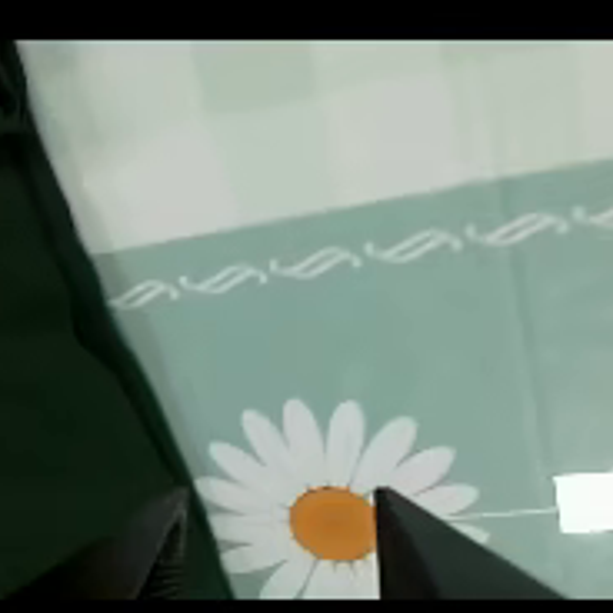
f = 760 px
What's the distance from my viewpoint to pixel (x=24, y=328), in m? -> Somewhere near 0.31 metres.
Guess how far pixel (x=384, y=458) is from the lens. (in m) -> Close to 0.32 metres.
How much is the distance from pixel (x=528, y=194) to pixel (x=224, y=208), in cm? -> Best guess: 11 centimetres.
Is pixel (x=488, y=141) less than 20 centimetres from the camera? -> Nope.
